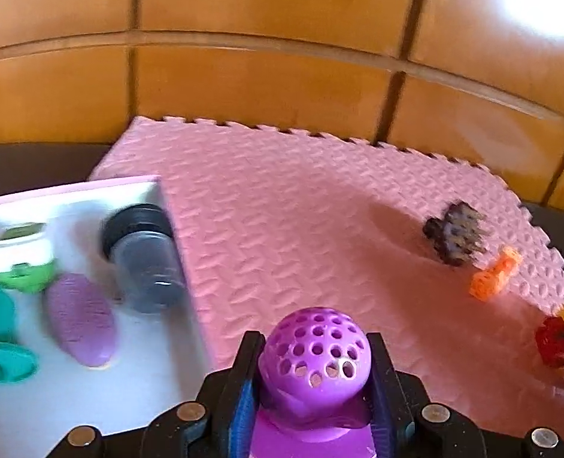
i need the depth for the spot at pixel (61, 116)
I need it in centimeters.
49.9 cm
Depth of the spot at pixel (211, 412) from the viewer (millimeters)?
75 mm
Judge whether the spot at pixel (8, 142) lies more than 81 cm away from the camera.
no
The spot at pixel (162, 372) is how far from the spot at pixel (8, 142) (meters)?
0.577 m
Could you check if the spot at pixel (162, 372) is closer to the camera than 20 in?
yes
